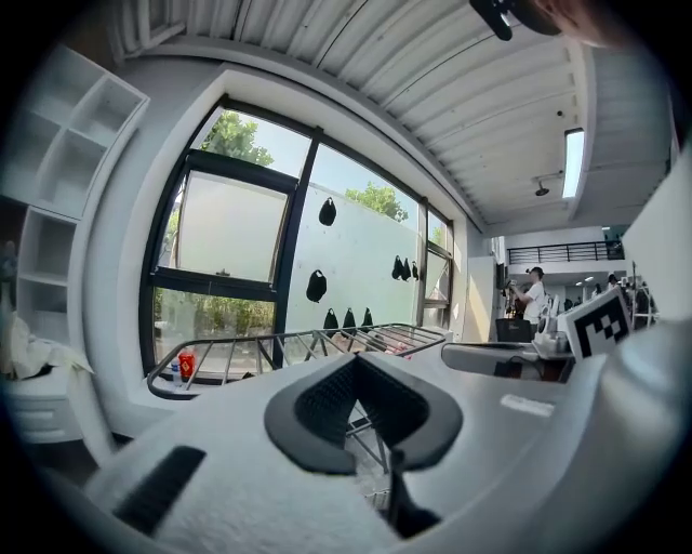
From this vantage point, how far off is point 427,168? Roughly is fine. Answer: 1.65 m from the camera.
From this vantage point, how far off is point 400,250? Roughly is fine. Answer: 1.87 m from the camera.
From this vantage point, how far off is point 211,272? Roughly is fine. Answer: 0.92 m from the camera.
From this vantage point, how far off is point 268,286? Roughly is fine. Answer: 1.03 m from the camera.
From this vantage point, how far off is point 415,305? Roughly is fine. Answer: 1.99 m from the camera.
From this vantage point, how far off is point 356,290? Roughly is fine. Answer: 1.51 m from the camera.
